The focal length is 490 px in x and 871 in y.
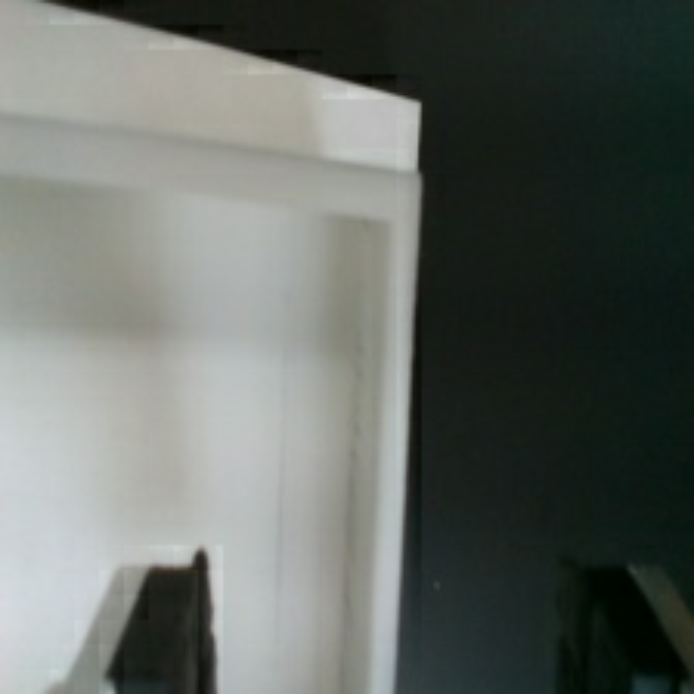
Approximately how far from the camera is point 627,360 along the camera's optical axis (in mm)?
217

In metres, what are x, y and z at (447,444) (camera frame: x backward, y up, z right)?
(-0.204, -0.024, 0.040)

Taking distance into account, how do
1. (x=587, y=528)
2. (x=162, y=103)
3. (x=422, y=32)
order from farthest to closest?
1. (x=587, y=528)
2. (x=422, y=32)
3. (x=162, y=103)

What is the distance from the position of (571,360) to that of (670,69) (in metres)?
0.081

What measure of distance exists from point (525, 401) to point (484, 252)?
0.041 m

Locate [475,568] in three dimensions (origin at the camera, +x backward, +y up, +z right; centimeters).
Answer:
(-21.3, -5.5, 5.4)

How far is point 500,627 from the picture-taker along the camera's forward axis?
8.56 inches

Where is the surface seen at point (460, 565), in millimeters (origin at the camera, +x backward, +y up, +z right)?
(-211, -54, 46)

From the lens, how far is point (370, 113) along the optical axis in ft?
0.554

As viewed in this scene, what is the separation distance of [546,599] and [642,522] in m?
0.050

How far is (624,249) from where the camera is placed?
0.212 metres

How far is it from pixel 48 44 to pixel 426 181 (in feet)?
0.427

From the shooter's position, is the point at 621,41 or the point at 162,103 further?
the point at 621,41

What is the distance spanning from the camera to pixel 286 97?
16.4cm

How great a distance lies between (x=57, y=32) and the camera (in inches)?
5.90

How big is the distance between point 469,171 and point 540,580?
10.8 cm

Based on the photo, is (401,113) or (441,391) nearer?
(401,113)

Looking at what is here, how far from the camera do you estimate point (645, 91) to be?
8.17 inches

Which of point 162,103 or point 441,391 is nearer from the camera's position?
point 162,103

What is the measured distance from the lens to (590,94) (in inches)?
7.99

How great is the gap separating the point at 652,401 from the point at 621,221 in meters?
0.049

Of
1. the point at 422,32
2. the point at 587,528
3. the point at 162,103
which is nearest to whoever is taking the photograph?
the point at 162,103

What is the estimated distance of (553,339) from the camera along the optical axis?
20.9 cm
